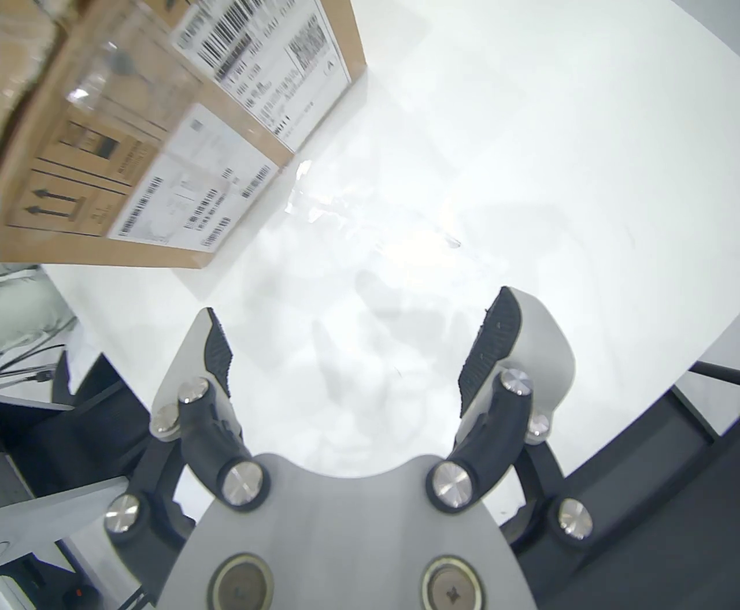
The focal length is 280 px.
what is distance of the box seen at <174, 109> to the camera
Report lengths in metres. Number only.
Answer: 0.139
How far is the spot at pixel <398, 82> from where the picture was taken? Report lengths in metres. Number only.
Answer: 0.218
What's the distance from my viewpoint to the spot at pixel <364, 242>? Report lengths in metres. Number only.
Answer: 0.231
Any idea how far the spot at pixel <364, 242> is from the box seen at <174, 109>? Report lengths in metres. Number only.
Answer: 0.147
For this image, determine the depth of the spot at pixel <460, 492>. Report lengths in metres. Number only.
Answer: 0.053
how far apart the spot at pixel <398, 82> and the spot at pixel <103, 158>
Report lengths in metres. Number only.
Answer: 0.210
